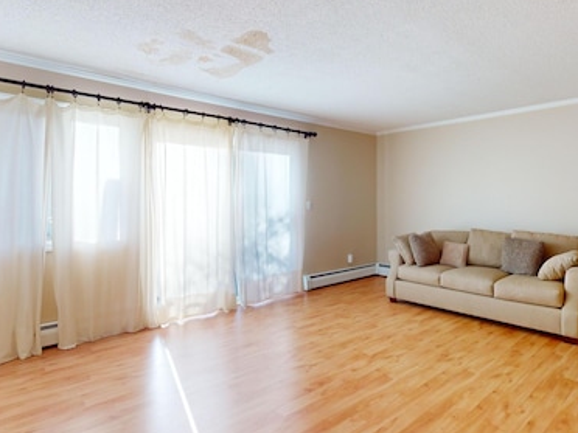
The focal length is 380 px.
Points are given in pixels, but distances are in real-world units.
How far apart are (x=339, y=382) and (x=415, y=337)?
3.63ft

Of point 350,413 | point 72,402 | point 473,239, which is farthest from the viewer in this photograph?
point 473,239

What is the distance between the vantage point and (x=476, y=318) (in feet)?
12.6

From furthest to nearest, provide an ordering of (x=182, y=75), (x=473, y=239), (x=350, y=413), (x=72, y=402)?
(x=473, y=239) → (x=182, y=75) → (x=72, y=402) → (x=350, y=413)

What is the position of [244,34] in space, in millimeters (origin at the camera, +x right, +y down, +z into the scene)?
(-284, -1282, 2710)

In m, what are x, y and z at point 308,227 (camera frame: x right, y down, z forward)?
(0.33, 0.14, 5.42)

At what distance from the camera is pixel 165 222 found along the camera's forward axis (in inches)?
165

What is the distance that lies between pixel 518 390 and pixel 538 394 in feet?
0.41

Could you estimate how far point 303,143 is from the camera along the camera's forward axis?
5210 millimetres

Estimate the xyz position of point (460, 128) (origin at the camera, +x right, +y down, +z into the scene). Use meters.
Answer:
(2.45, -1.26, 4.99)

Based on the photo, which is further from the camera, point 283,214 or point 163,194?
point 283,214

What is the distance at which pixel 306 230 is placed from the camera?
5.40 meters

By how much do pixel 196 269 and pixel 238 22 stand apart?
106 inches

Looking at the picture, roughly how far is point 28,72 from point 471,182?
4.91 metres

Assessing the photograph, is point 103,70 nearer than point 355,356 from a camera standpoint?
No

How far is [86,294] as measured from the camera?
3817 mm

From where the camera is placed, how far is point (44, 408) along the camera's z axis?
2.72 meters

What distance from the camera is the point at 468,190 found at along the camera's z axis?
4.94 metres

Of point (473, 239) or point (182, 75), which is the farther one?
point (473, 239)

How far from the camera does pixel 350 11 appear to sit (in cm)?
224

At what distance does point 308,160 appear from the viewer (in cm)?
533

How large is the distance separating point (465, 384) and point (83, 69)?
4.08 meters

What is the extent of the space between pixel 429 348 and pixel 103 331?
2980 millimetres
